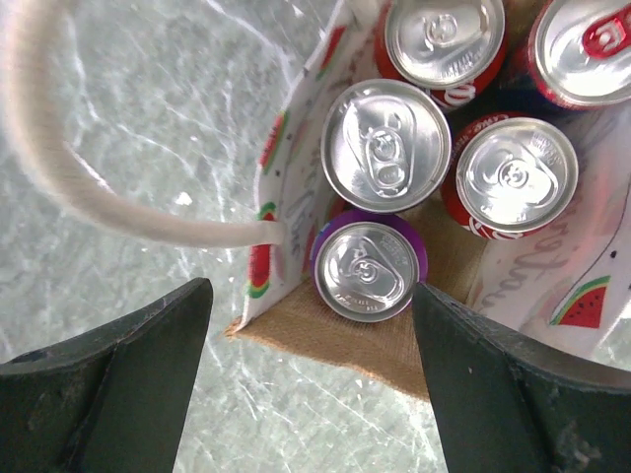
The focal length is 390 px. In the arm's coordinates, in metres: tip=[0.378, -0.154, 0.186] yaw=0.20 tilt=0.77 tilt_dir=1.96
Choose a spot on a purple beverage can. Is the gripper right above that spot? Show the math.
Purple beverage can: at (371, 268)
Spot straight below the gripper: (338, 262)
Offset right in the picture: about 0.017 m
Offset up in the picture: about -0.003 m
Picture right, in the arm's axes = (cos(yaw), sin(yaw)) = (cos(0.20), sin(0.20)) = (0.980, 0.199)
Picture up, in the arm's axes = (-sin(yaw), cos(yaw)) = (-0.199, 0.980)
Move = offset right * picture right + offset up * picture up = 0.017 * (0.980, 0.199) + (-0.003) * (-0.199, 0.980) = (0.017, 0.000) m
New position = tip + move = (0.378, -0.154) + (0.017, 0.000) = (0.395, -0.154) m
Length of the move = sqrt(0.017^2 + 0.000^2) = 0.017 m
Lined up (within 0.02 m)? 0.017 < 0.02, so yes
